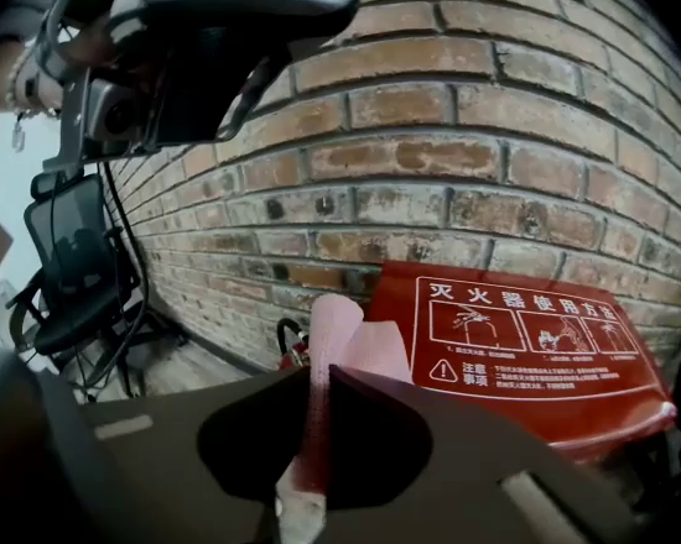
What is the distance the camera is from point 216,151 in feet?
0.87

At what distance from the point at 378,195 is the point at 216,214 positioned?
1.050ft

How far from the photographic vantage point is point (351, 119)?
194 mm

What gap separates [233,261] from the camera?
37.6 centimetres

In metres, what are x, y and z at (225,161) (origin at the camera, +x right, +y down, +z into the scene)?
(-0.197, -0.198, 0.267)

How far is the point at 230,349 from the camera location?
630mm

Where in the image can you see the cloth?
(339,331)

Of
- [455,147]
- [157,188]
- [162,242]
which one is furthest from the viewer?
[162,242]

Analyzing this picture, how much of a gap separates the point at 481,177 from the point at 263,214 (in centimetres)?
31.5

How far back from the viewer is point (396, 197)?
0.22 meters

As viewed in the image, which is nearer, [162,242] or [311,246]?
[311,246]

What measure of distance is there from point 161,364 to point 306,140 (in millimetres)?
1184

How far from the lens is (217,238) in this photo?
360 mm

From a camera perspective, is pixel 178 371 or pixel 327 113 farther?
pixel 178 371

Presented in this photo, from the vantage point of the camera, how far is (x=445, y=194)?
7.93 inches

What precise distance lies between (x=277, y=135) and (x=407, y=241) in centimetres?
23.6

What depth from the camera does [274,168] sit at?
0.822 feet

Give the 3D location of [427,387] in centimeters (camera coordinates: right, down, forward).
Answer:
(5.7, 7.4, 10.4)
